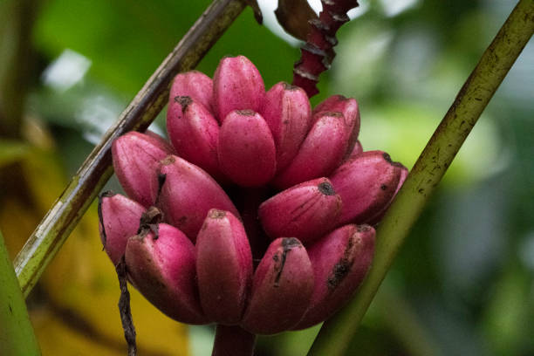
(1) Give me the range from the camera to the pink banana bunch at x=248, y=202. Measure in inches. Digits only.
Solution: 26.2
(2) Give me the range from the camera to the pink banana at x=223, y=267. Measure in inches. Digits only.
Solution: 23.3
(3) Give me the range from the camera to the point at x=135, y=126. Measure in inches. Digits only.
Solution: 28.6
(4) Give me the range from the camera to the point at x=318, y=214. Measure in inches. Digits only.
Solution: 24.4
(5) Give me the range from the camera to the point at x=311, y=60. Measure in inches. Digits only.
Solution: 27.0
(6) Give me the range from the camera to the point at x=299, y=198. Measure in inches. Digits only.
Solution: 24.5
